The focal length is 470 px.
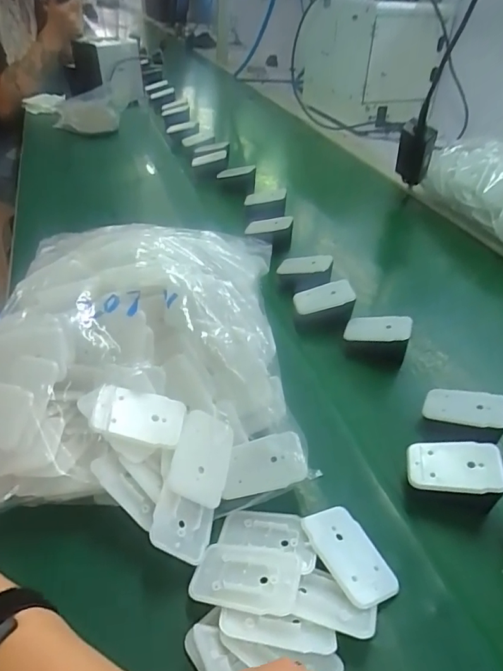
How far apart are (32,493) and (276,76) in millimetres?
1324

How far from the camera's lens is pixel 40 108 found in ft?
3.562

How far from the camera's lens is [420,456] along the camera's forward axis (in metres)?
0.376

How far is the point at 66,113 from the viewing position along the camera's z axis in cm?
100.1

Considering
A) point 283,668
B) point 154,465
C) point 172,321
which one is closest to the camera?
point 283,668

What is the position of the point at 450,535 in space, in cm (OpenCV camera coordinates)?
(15.0, 15.1, 35.7)

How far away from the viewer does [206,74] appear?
4.380 feet

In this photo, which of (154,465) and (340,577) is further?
(154,465)

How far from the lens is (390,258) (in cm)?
87.1

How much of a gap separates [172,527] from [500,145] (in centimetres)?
69.4

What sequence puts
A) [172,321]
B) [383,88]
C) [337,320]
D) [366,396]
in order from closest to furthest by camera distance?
1. [172,321]
2. [366,396]
3. [337,320]
4. [383,88]

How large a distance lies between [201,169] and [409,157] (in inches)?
14.47

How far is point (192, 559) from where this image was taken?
317mm

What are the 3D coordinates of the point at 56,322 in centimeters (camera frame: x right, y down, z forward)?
(-15.4, -1.0, 37.2)

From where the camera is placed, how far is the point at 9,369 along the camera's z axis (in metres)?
0.358

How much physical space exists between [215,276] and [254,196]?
37.0cm

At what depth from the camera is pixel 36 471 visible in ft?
1.076

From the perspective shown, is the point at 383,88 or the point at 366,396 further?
the point at 383,88

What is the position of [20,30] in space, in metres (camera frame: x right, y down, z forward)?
(-0.571, -0.753, 1.167)

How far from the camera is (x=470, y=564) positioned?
1.110 feet

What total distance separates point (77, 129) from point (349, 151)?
0.616 metres

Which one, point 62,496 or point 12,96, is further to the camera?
point 12,96

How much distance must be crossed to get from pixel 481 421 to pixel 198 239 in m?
0.305
